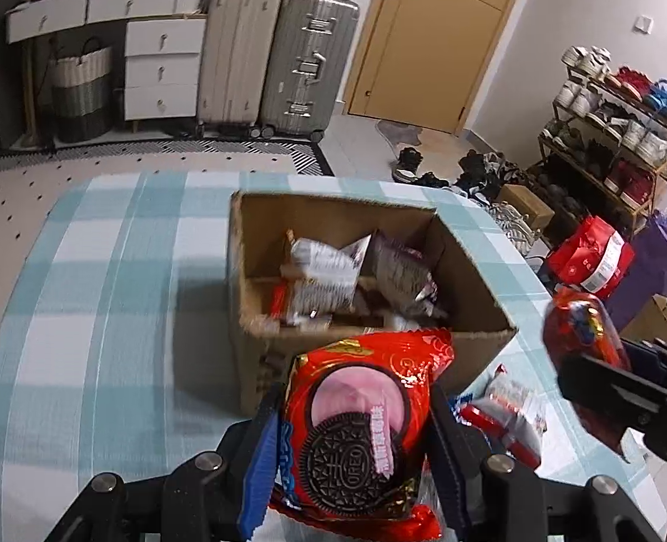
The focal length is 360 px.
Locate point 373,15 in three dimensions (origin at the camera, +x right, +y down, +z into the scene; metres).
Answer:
(0.202, -1.501, 1.726)

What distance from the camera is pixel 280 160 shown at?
1510 mm

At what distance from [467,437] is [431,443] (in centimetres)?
1.4

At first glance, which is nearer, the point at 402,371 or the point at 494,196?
the point at 402,371

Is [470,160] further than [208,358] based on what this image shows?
Yes

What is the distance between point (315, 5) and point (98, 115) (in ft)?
3.581

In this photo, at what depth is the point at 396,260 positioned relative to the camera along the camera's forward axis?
314mm

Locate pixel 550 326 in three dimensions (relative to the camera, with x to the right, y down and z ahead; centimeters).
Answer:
(8.4, 2.0, 12.1)

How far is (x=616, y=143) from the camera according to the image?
1.143m

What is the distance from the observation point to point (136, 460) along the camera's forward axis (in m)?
0.207

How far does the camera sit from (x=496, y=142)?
7.150 feet

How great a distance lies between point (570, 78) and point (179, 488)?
1.994 m

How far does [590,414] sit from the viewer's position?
4.28 inches

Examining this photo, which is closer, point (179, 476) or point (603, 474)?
point (179, 476)

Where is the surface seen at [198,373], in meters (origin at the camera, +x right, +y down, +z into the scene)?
(-0.112, 0.082, 0.275)

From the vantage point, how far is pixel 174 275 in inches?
13.63

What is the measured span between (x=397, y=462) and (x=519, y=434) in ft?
0.728

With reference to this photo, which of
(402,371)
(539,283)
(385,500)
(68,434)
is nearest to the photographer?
(385,500)

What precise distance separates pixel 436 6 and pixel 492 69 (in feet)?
2.146

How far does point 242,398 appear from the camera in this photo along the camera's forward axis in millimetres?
240

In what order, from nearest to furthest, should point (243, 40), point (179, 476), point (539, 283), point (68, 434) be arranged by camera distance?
1. point (179, 476)
2. point (68, 434)
3. point (539, 283)
4. point (243, 40)

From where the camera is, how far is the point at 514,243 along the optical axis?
136.0cm

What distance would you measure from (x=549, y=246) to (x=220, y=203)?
5.113ft
